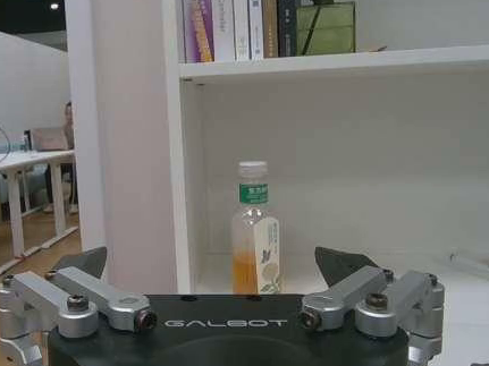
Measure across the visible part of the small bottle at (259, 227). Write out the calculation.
Real span: about 6.5 cm
Edge pixels: (231, 228), (278, 227)
Span in the image = sqrt((278 - 231)^2 + (228 - 227)^2) = 47 px
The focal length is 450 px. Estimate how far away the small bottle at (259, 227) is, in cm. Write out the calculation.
Distance = focal length * real span / span in the image = 450 * 6.5 / 47 = 62.2 cm
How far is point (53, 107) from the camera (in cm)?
638.0
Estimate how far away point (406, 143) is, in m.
0.801
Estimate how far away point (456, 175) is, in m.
0.794
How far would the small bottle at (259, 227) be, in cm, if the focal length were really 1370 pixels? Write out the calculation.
Distance = focal length * real span / span in the image = 1370 * 6.5 / 47 = 189.5 cm
